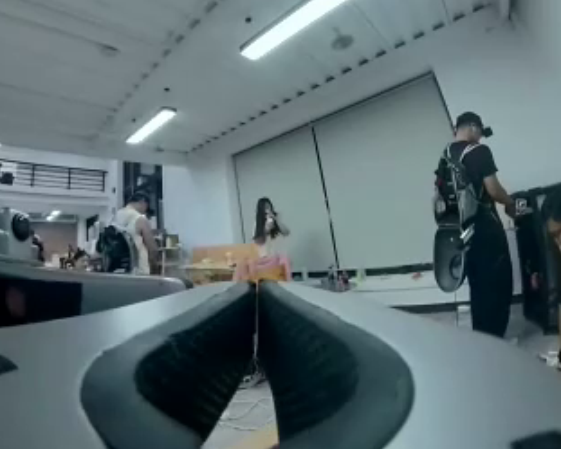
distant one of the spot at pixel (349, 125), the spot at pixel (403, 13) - the spot at pixel (349, 125)
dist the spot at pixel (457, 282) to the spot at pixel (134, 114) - 422 cm
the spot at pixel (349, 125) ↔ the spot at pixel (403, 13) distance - 168 cm
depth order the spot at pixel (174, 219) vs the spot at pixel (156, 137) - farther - the spot at pixel (174, 219)
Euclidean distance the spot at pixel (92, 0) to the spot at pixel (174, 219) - 497 cm
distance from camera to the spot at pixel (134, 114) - 341 cm
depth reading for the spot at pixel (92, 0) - 141 cm
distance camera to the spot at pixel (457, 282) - 180 cm
